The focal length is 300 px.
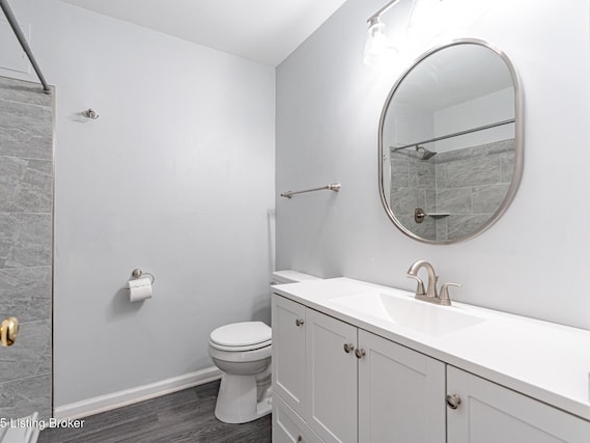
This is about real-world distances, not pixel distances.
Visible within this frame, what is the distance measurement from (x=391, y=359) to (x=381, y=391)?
0.12 metres

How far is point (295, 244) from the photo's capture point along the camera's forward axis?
230cm

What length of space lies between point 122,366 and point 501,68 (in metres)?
2.58

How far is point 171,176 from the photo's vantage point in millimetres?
2151

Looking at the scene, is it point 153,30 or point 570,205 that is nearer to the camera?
point 570,205

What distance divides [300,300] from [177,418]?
1.23 meters

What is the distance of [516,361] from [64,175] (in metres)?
2.30

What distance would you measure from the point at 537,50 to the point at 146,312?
2430mm

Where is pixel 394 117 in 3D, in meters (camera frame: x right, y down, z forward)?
(0.50, -0.52, 1.50)

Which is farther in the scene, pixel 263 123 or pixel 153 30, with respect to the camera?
pixel 263 123

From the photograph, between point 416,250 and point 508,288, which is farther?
point 416,250

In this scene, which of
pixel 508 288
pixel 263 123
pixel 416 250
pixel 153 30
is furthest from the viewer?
pixel 263 123

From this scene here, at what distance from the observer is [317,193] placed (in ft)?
6.70

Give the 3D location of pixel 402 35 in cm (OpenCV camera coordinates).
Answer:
(52, -90, 144)

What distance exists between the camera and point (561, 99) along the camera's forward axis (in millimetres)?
943

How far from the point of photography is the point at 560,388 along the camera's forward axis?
0.58 m

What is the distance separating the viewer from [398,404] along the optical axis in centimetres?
87

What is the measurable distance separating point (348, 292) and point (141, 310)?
1.46 metres

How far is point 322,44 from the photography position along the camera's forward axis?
2009 millimetres

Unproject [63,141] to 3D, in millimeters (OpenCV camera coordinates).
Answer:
(-1389, -480, 1824)

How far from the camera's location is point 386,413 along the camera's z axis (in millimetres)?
912

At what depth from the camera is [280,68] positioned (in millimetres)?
2510

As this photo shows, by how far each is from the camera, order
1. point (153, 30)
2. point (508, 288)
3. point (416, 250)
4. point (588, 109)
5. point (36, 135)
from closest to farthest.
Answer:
point (588, 109) → point (508, 288) → point (416, 250) → point (36, 135) → point (153, 30)
